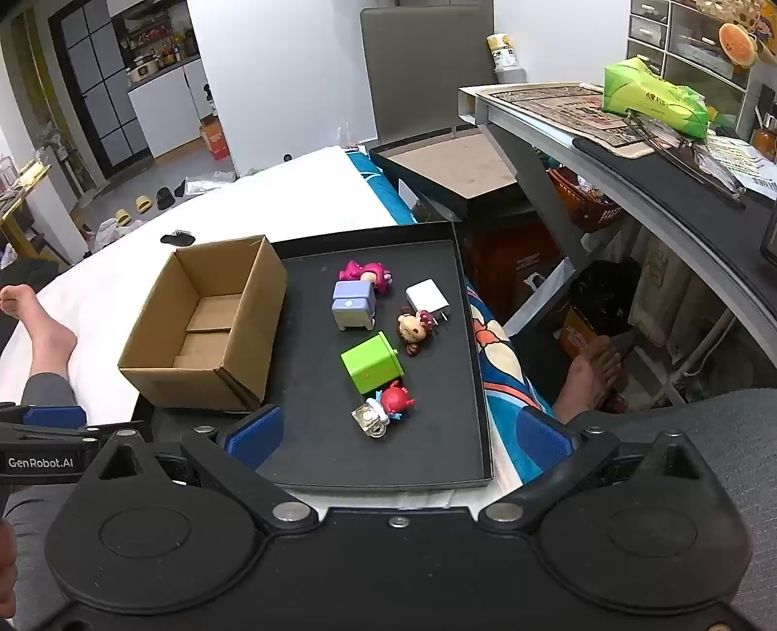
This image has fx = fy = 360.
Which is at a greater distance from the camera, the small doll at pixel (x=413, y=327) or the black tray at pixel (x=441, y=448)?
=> small doll
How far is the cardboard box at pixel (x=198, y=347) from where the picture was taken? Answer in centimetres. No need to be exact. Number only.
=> 45
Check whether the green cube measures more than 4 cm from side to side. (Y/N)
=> Y
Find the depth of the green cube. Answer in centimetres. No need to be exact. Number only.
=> 36
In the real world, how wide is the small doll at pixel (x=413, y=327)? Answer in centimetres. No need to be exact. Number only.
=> 4
